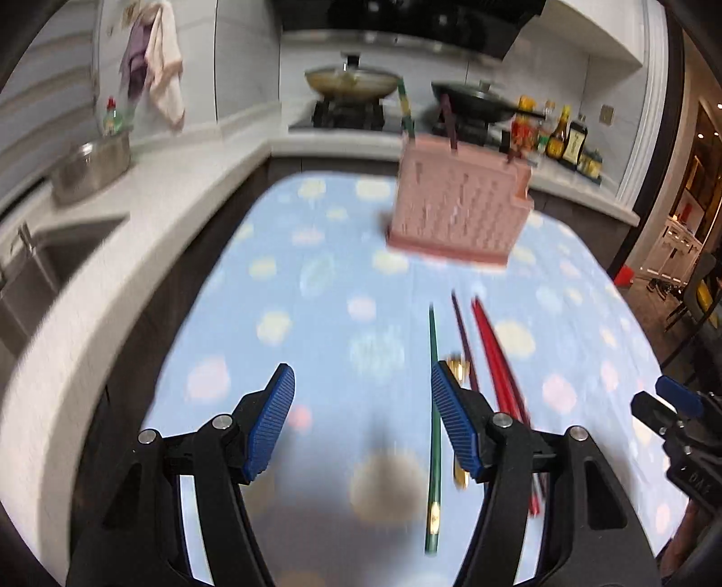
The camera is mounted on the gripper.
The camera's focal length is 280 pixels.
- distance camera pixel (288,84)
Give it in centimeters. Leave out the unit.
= 90.5
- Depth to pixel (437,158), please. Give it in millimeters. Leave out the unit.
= 272
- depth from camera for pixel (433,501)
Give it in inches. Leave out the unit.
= 6.2
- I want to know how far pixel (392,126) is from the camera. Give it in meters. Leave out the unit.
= 0.749
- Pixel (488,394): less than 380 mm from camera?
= Yep
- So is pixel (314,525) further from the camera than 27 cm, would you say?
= Nope
